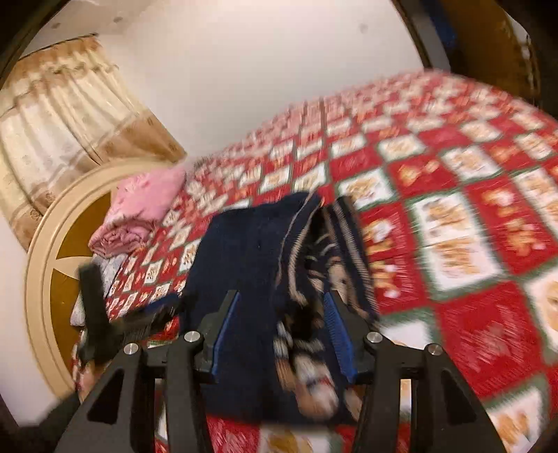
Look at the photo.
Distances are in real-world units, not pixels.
1. Let me check the distance from the point at (258, 202) to the point at (338, 401).
Approximately 40.1cm.
2. What is the distance between the camera and the point at (258, 202)?
Approximately 45.7cm.
3. Could you estimate how far the point at (421, 201) is from the camera?
Approximately 22.4cm.
